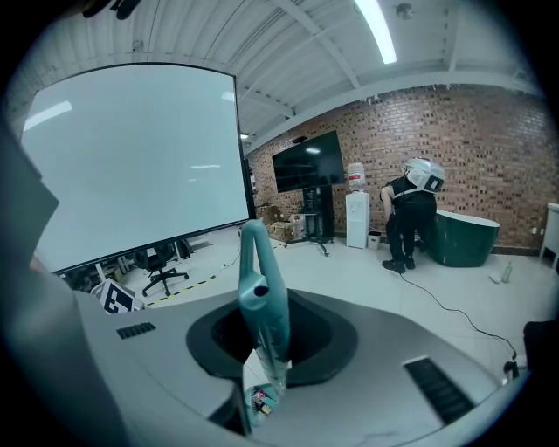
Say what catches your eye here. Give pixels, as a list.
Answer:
- looped teal broom handle (261,305)

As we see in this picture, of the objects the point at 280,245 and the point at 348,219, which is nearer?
the point at 348,219

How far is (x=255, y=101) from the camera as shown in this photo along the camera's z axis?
5.893ft

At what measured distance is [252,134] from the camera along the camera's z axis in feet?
10.92

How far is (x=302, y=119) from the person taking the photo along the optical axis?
2246mm

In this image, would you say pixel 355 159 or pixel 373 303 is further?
pixel 355 159

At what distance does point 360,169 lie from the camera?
5.275ft

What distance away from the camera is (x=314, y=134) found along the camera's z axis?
2202 mm

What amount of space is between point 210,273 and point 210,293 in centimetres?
45.7

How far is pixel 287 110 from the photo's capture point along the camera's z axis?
7.344ft

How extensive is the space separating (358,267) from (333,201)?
133.5cm

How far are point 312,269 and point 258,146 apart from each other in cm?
338.2

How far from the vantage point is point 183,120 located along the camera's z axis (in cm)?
40.4

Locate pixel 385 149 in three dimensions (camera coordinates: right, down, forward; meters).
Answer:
(1.618, -1.076, 1.460)

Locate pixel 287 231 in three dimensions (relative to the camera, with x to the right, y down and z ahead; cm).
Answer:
(21.8, 18.8, 251.8)

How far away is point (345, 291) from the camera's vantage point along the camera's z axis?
1050mm

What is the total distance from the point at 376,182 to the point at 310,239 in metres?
1.45

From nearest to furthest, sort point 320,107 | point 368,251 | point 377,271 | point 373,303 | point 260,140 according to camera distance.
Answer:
point 373,303 < point 377,271 < point 368,251 < point 320,107 < point 260,140
